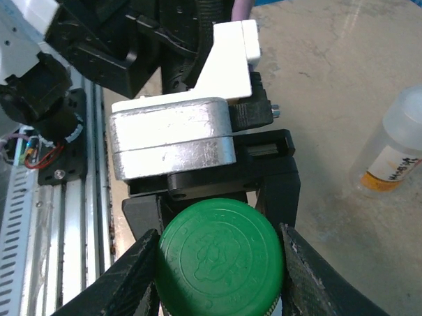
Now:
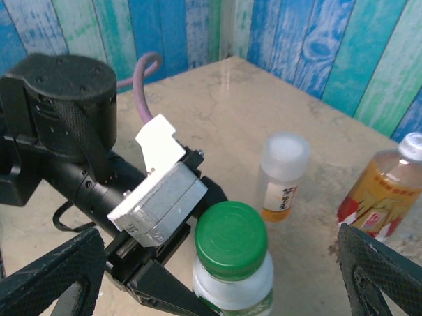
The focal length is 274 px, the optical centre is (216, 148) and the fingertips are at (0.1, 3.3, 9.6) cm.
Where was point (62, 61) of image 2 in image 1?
out of view
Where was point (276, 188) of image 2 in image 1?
[394, 154]
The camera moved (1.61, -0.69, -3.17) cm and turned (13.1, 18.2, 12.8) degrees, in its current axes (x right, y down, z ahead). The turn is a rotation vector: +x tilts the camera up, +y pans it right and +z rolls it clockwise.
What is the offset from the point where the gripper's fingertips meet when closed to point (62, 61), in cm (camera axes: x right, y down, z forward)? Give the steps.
Match in image 1: out of view, so can't triangulate
Depth by eye ≈ 18.8 cm
Right of the camera ≈ -10.7 cm
Down from the camera ≈ -6.1 cm
From the fingertips = (right, down, depth) - fingertips = (-10.7, -6.1, 18.8) - (0.1, 3.3, 9.6) = (-10.8, -9.4, 9.2) cm
Between the fingers? no
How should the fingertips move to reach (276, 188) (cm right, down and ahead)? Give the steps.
Match in image 1: (394, 154)
Lens distortion: small, but the parallax is too slight for a reliable depth
Depth by eye ≈ 35.3 cm
Right of the camera = (x - centre x) * depth / focal length = (276 - 216) * 35.3 / 274 = 7.7 cm
Down from the camera = (y - centre y) * depth / focal length = (188 - 148) * 35.3 / 274 = 5.2 cm
From the fingertips = (right, down, depth) - fingertips = (7.7, 5.2, 35.3) - (0.1, 3.3, 9.6) = (7.6, 1.9, 25.7) cm
Between the fingers? no
